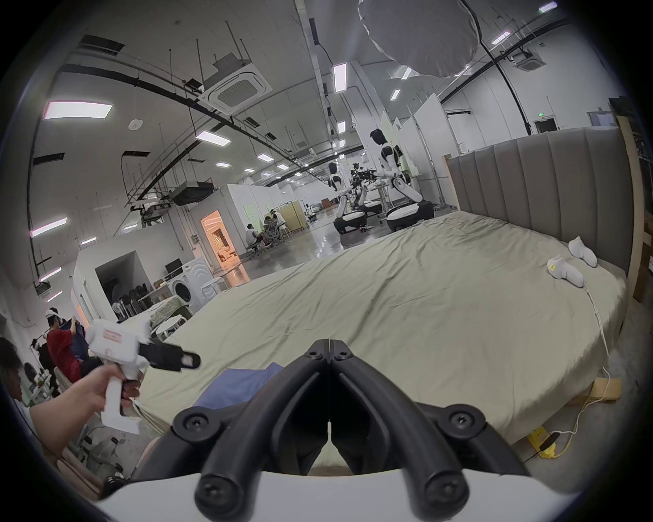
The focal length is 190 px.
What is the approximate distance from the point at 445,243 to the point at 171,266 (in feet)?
27.75

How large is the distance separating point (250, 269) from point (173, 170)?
6178 millimetres

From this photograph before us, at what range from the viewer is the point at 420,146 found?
2.96 metres

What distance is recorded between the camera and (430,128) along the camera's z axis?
2311mm

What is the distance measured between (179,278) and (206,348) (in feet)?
8.37

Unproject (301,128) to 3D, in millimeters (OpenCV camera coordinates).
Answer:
(-1169, -6230, 7686)

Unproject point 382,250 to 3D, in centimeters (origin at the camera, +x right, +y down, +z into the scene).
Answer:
(28.3, -5.1, 94.4)

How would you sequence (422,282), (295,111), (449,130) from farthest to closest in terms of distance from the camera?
(295,111), (449,130), (422,282)

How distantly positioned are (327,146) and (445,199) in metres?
6.95

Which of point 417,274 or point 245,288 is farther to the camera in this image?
point 245,288

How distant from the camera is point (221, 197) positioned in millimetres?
6997

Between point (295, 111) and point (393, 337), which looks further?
point (295, 111)

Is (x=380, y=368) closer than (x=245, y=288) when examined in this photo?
Yes

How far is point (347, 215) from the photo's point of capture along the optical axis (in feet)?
13.80

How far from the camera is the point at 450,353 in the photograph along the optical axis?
283 mm

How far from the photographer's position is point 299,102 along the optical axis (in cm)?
580.5

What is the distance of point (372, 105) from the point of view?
492.2 centimetres

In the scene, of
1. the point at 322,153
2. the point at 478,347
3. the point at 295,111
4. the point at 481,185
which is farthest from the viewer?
the point at 322,153

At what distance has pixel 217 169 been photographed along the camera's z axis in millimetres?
7919

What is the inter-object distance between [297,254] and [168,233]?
639.0 centimetres

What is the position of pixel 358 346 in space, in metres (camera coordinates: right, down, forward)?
(0.072, 0.194, 0.407)

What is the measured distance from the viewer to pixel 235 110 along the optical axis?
2.78m

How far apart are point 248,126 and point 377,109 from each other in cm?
519.7
